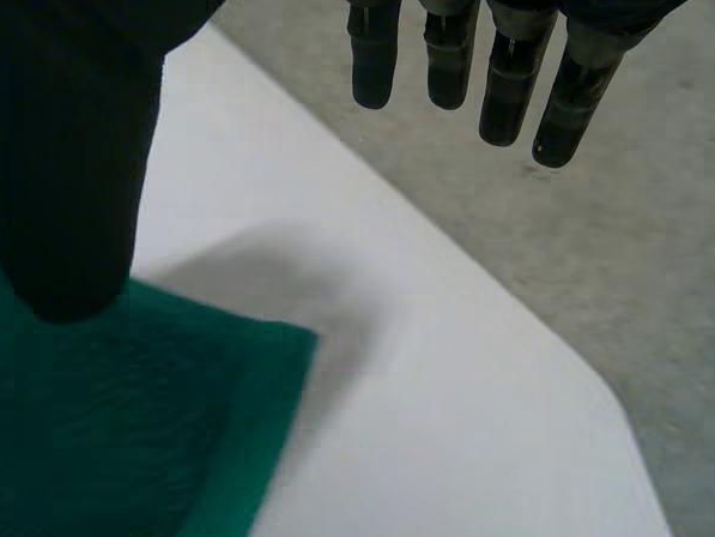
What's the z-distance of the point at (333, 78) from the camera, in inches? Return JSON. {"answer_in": 19.7}
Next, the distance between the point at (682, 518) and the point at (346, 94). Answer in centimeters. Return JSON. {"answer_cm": 63.2}
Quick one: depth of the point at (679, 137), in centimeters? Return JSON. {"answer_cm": 43.2}
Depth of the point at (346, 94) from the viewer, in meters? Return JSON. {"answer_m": 0.501}
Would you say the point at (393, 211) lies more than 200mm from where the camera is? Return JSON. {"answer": true}
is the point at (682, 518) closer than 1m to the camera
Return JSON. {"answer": true}
